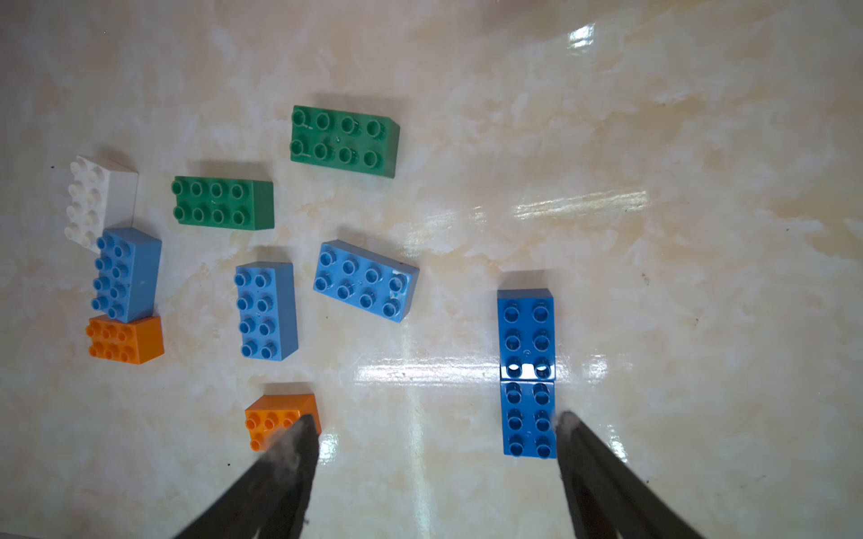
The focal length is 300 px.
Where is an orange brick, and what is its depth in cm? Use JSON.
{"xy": [275, 413], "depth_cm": 22.5}
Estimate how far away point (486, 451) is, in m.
0.215
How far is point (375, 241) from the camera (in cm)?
21.1
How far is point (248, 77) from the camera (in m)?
0.213
